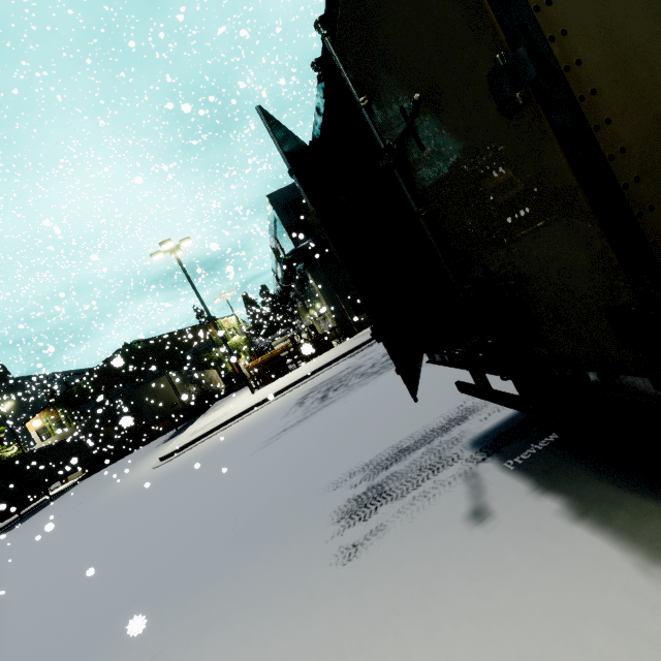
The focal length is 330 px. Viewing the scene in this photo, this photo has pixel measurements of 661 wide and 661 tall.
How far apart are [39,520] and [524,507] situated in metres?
25.1

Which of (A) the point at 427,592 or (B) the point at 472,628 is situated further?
(A) the point at 427,592

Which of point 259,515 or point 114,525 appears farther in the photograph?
point 114,525

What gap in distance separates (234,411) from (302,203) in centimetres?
1426

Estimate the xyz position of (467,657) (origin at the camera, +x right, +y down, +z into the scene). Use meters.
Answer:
(0.80, 1.92, 1.94)

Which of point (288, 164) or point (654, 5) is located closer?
point (654, 5)

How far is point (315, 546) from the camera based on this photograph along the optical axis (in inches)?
143

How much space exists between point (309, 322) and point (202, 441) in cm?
2453

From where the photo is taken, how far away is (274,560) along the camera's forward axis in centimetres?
379

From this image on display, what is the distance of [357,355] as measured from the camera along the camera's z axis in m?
14.8

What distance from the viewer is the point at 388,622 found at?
2395 mm

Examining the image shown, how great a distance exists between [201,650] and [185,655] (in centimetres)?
20

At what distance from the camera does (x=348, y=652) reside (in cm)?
234

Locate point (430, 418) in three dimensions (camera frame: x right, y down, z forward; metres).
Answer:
(1.55, 1.37, 5.12)

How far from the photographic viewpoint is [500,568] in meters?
2.34

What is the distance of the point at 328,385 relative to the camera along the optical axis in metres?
11.8

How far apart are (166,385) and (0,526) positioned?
661 inches

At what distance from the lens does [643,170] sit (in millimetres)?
1238

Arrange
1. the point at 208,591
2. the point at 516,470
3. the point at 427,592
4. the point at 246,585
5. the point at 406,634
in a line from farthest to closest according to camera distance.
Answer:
the point at 208,591, the point at 246,585, the point at 516,470, the point at 427,592, the point at 406,634

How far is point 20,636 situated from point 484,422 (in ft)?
26.6

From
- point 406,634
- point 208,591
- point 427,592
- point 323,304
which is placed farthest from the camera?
point 323,304

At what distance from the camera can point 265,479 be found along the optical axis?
6328 mm

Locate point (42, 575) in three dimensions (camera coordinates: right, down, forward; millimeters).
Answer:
(-6932, 5911, 7965)
